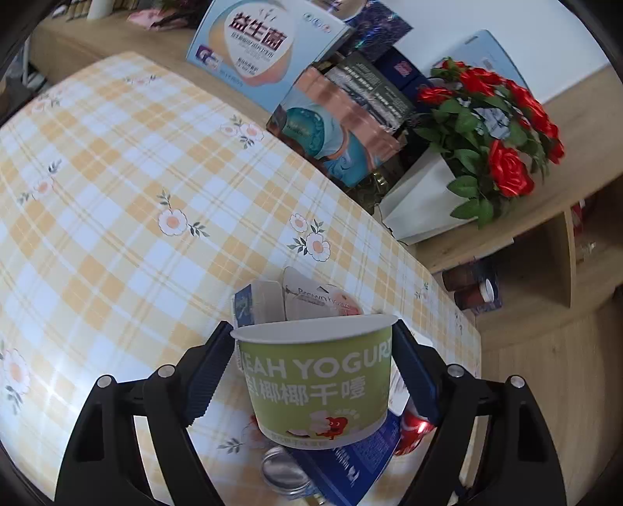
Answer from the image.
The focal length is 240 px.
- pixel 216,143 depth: 268mm.
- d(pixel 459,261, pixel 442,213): 116mm.
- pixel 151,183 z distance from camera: 199mm.
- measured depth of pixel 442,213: 382mm.
